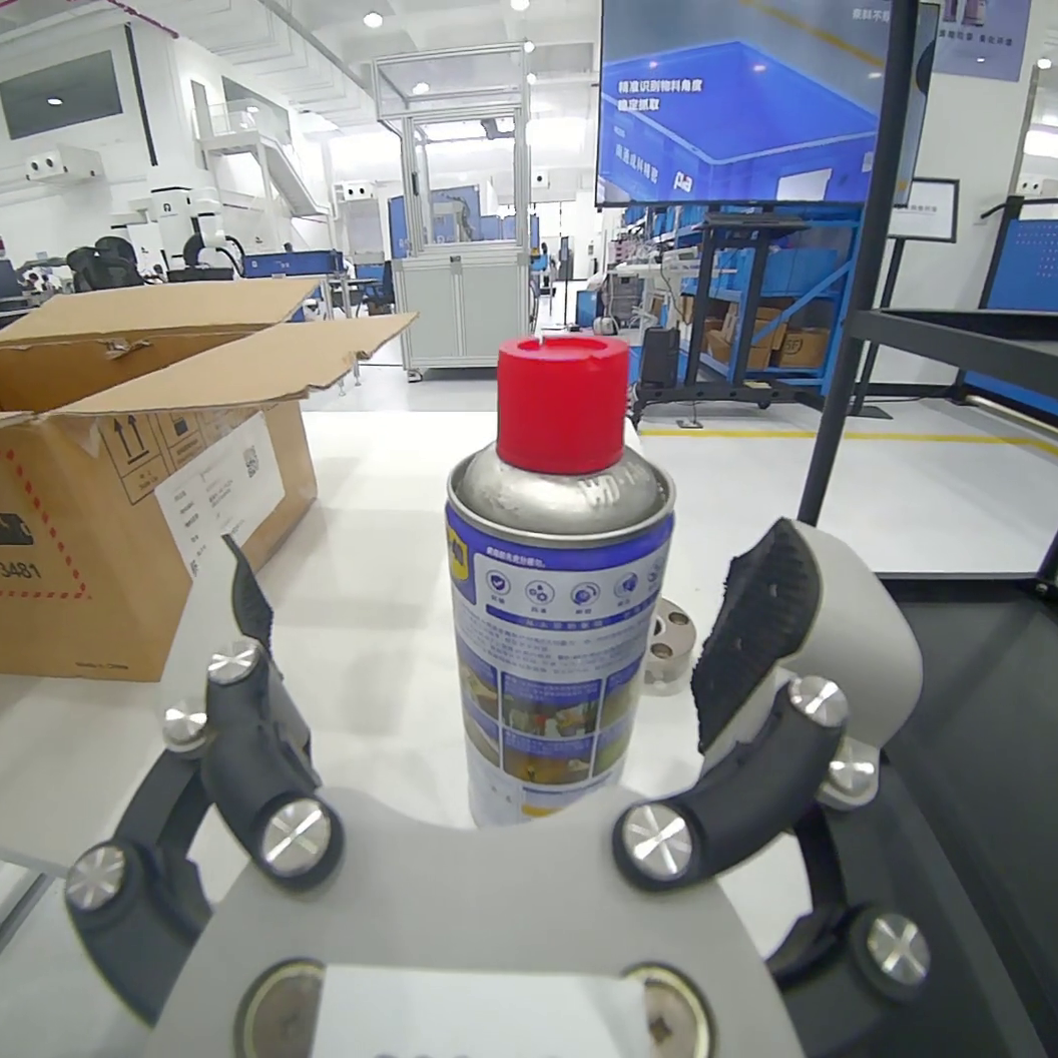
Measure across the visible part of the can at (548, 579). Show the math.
Actual size ≈ 5.8 cm
Edge pixels: (451, 588), (665, 570)
Apparent size = √((665 - 451)² + (588 - 570)²) = 215 px
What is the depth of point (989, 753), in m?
0.42
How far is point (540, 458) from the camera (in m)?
0.12
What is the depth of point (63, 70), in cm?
411.9
